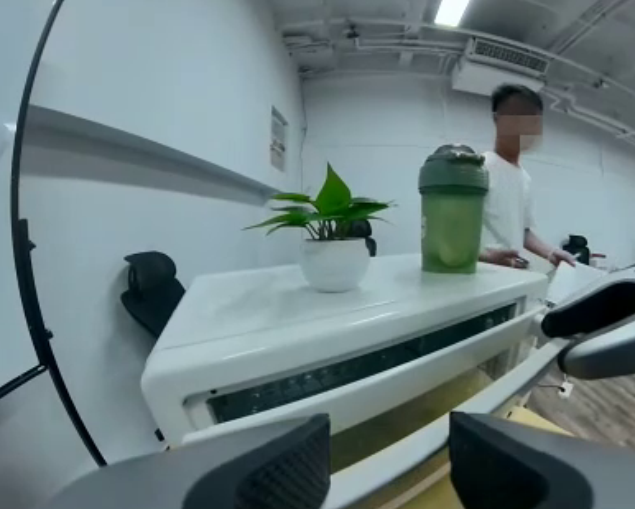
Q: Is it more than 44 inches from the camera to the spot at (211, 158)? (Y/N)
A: Y
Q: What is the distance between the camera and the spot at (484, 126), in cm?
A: I'd say 258.4 centimeters.
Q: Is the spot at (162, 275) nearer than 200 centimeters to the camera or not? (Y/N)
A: Y
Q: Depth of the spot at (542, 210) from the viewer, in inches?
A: It's about 96.6 inches away.
